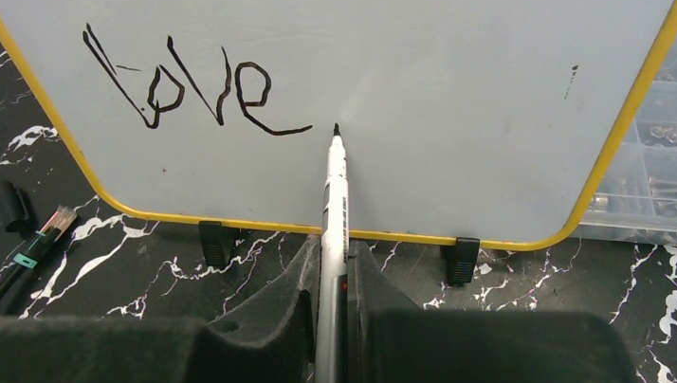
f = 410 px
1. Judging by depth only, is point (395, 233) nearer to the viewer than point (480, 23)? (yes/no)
no
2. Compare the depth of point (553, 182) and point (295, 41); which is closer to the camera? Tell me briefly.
point (295, 41)
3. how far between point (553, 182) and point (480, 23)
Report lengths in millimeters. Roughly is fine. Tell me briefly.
Best guess: 89 mm.
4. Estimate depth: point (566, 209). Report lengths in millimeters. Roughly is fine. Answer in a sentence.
Point (566, 209) sits about 203 mm away.
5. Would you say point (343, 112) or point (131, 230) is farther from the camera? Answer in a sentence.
Point (131, 230) is more distant.
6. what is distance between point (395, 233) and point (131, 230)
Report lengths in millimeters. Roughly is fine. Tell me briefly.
About 180 mm apart.
